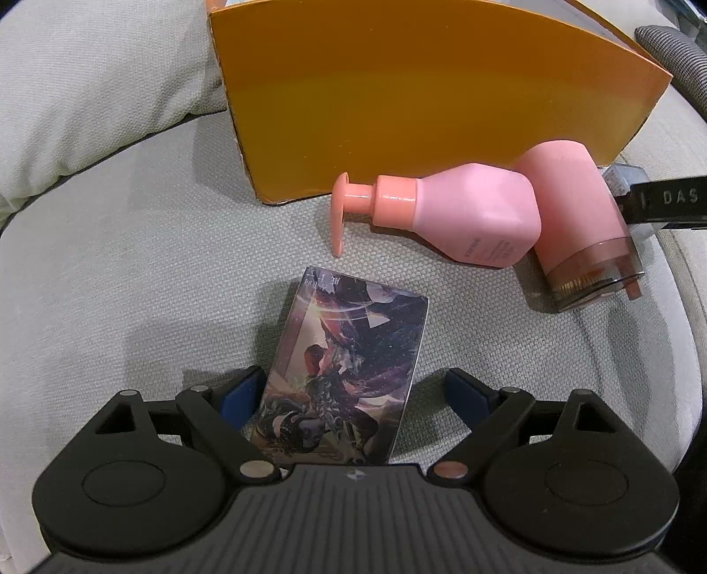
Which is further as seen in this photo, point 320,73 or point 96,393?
point 96,393

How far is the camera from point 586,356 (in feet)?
0.500

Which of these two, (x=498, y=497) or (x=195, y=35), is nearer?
(x=498, y=497)

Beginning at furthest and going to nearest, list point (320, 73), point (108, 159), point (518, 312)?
point (108, 159), point (518, 312), point (320, 73)

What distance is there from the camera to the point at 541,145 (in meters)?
0.144

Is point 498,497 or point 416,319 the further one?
point 416,319

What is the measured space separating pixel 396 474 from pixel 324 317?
75 mm

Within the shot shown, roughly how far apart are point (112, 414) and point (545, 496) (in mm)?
107

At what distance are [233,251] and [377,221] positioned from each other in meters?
0.080

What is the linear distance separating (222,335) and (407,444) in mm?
103

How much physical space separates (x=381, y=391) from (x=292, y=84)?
0.394 ft

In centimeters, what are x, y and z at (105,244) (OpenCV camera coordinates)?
(-17.0, -3.3, 17.6)

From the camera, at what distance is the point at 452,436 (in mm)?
139

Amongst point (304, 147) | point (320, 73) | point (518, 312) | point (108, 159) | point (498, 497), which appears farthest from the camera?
point (108, 159)

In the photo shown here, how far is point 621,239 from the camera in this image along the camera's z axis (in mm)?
121

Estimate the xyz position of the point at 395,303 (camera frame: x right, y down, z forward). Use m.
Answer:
(0.015, 0.004, 0.128)

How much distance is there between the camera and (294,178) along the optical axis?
157 mm

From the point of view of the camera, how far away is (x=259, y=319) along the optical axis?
158 millimetres

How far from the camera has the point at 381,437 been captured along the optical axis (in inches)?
4.42

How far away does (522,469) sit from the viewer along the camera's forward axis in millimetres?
55

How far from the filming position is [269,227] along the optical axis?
6.98 inches

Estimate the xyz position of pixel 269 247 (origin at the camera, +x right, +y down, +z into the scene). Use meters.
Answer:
(-0.046, -0.025, 0.173)

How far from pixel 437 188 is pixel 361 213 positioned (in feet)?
0.122
